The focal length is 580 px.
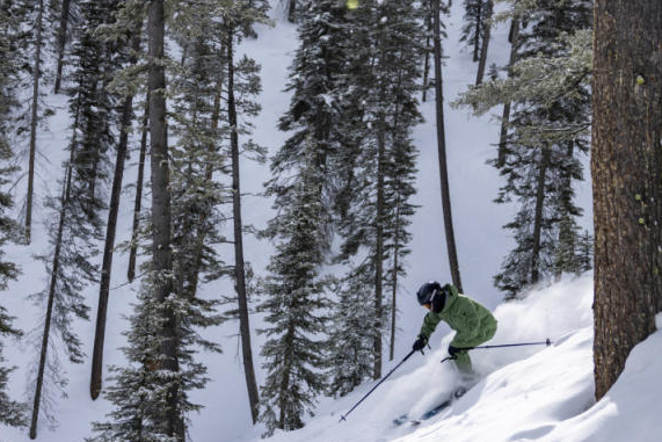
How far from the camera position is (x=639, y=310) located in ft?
16.8

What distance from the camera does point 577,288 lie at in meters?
11.0

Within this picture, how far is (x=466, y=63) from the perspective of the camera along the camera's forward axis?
3987cm

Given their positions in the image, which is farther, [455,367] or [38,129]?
[38,129]

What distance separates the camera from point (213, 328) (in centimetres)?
2751

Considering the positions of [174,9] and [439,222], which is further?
[439,222]

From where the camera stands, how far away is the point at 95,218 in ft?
88.4

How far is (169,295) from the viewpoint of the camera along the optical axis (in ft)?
39.6

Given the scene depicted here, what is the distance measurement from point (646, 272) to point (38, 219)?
27928mm

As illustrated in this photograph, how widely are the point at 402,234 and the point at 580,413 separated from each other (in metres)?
18.2

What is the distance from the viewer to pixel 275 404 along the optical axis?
64.4 ft

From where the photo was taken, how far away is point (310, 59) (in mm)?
26063

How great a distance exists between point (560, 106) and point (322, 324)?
10704 millimetres

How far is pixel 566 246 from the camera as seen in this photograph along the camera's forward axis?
18.8 meters

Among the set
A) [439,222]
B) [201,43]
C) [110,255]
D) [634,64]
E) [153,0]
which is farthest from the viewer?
[439,222]

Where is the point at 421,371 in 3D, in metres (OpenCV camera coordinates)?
(1.58, 2.61, 10.46)

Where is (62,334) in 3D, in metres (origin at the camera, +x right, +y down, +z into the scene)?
(-10.66, 4.45, 23.51)

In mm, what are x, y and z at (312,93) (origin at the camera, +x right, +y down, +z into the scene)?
(-852, -5849, 26313)

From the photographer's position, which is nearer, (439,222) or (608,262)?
(608,262)

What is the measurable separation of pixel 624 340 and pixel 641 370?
1.30 ft

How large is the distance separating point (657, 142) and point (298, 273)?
47.4ft

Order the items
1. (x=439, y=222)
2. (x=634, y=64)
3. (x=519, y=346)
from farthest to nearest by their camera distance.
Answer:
(x=439, y=222), (x=519, y=346), (x=634, y=64)

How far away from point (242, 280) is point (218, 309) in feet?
29.3
